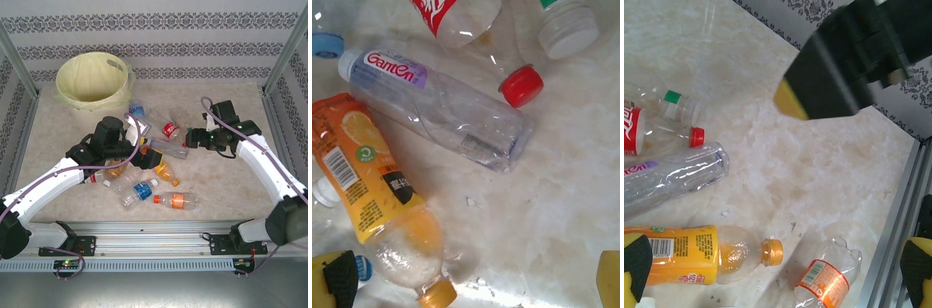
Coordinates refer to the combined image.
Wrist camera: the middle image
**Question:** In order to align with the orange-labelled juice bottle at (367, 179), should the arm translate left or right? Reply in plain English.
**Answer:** Left, as far as I can tell.

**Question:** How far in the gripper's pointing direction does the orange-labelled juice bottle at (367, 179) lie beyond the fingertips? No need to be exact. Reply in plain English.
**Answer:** It's 14 cm.

